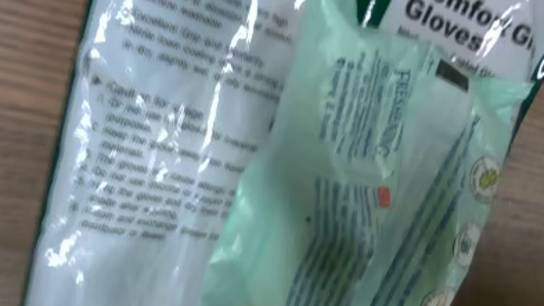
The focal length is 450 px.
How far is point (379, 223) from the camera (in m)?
0.111
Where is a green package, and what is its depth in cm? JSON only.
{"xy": [339, 262], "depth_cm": 10.7}
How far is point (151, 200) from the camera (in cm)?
12.1
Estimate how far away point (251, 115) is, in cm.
12.1
